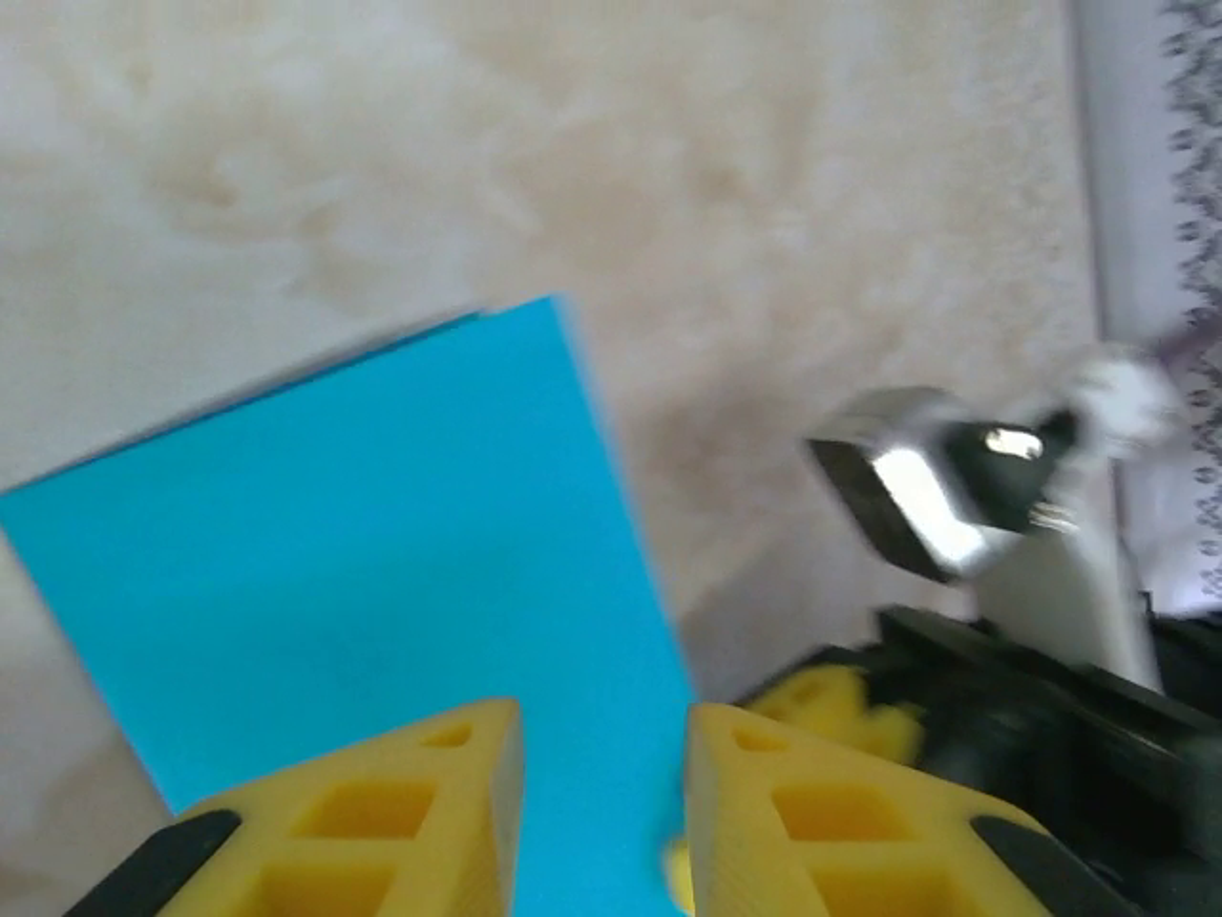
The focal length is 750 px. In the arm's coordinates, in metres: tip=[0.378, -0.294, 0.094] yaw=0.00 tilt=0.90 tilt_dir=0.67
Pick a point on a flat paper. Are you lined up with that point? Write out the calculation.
Flat paper: pixel (365, 575)
Spot straight below the gripper: (363, 660)
Error right in the picture ≈ -0.001 m
Error up in the picture ≈ 0.016 m
Picture right, in the arm's axes = (cos(yaw), sin(yaw)) = (cos(0.00), sin(0.00)) = (1.000, 0.000)
Picture up, in the arm's axes = (-sin(yaw), cos(yaw)) = (0.000, 1.000)
Move = error right × picture right + error up × picture up = -0.001 × (1.000, 0.000) + 0.016 × (0.000, 1.000) = (-0.001, 0.016) m
Goal = tip + move = (0.378, -0.294) + (-0.001, 0.016) = (0.377, -0.278) m
Length of the move = √((-0.001)² + 0.016²) = 0.016 m
Lined up (within 0.02 m)? 0.016 < 0.02, so yes
